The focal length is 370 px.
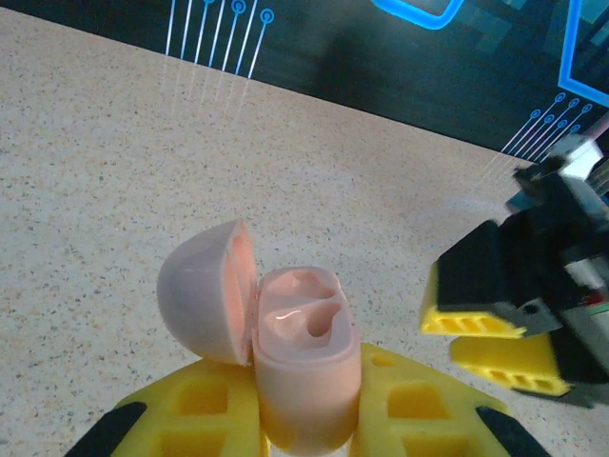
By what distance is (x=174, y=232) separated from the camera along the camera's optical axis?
0.306 m

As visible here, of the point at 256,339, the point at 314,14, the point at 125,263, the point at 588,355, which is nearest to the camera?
the point at 256,339

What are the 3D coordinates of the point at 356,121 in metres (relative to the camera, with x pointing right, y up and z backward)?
(0.078, 0.161, -0.560)

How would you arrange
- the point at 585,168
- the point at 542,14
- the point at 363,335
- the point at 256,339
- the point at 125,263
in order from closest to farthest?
the point at 256,339
the point at 585,168
the point at 125,263
the point at 363,335
the point at 542,14

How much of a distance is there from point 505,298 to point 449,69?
1.669 feet

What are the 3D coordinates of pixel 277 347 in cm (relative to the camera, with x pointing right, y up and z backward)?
(-0.5, -2.1, -6.3)

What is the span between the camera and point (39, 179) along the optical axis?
29.0cm

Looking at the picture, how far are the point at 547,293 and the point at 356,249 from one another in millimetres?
227

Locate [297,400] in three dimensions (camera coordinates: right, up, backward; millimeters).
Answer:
(-1, -28, -61)

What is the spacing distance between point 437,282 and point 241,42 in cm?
43.0

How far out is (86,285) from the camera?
0.822 ft

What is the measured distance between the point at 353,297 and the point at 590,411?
0.257 meters

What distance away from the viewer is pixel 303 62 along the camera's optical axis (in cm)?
52.1

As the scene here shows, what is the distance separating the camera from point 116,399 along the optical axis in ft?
0.704

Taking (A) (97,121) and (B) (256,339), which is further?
(A) (97,121)

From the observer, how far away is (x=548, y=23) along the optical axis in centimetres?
53.3

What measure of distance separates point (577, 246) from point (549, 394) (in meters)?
0.092

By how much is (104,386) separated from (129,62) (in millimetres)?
379

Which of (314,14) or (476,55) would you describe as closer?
(314,14)

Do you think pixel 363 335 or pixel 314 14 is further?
pixel 314 14

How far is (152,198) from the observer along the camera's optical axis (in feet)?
1.050

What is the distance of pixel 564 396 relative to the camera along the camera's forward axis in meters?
0.181

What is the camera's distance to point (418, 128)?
24.95 inches
